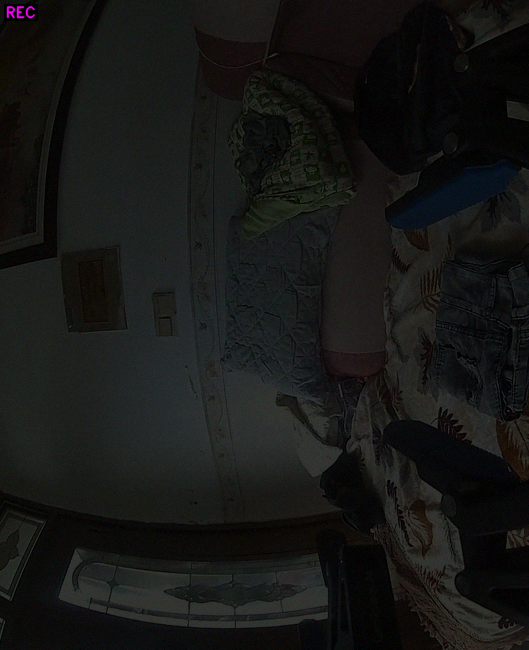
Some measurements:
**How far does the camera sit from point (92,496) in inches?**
50.3 inches

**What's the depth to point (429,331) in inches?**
23.1 inches

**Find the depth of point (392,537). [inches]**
27.1 inches

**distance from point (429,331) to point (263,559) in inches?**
47.6 inches

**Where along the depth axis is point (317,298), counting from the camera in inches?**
33.5 inches

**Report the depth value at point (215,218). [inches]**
41.4 inches

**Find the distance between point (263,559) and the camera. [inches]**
42.6 inches

